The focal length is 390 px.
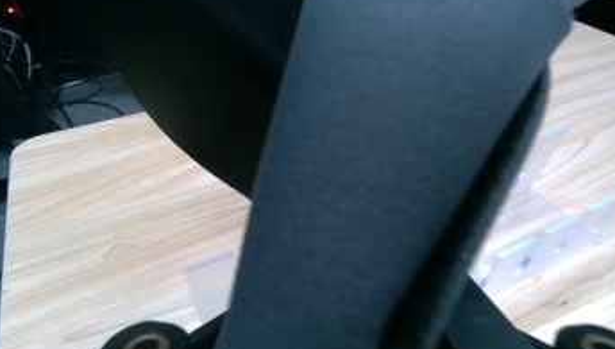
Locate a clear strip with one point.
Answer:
(580, 231)

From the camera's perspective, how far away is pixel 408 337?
0.060m

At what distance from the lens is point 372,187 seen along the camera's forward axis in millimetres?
55

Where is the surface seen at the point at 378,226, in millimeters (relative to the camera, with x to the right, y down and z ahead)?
(10, 7, 56)

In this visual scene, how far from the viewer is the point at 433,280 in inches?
2.36

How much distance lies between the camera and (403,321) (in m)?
0.060

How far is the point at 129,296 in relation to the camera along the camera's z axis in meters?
0.308

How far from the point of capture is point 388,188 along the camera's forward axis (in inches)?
2.18

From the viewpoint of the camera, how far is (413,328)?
0.195ft

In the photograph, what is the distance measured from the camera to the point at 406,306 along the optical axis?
0.060 metres

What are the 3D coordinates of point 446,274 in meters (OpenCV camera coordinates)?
(0.021, 0.015, 0.060)
